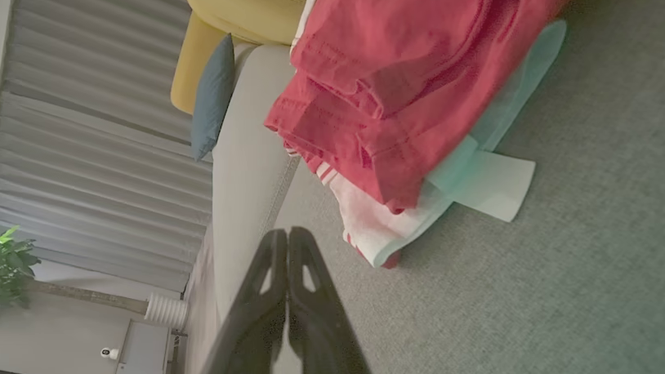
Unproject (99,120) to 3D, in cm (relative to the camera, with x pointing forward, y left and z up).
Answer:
(347.2, 211.5, 61.2)

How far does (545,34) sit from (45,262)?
15.422 ft

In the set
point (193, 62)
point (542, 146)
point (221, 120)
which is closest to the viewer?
point (542, 146)

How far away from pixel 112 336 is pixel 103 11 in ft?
8.982

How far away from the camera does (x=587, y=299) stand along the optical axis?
0.440ft

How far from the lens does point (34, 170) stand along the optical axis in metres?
3.444

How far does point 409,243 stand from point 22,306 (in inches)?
157.04

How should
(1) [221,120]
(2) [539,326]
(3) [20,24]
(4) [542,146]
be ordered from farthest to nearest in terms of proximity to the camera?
(3) [20,24] > (1) [221,120] > (4) [542,146] > (2) [539,326]

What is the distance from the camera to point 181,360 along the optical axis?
3091mm

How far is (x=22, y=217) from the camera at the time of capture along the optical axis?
3.540 metres

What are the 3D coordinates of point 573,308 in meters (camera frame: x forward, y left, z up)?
(0.136, -0.078, -0.039)

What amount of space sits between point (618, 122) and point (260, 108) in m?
0.799

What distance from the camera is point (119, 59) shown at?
3.367 metres

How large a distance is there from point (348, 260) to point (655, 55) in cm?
17.3

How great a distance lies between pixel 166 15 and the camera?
335.7 cm

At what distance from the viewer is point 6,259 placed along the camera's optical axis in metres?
2.919

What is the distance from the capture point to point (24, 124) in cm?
330.2

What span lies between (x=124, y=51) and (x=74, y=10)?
0.484 metres

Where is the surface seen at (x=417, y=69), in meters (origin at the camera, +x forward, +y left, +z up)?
(0.172, -0.034, 0.048)

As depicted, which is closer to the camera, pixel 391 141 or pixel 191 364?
pixel 391 141

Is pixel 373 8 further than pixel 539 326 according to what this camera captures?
Yes

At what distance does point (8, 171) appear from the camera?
11.079 ft

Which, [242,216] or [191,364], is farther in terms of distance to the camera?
[191,364]
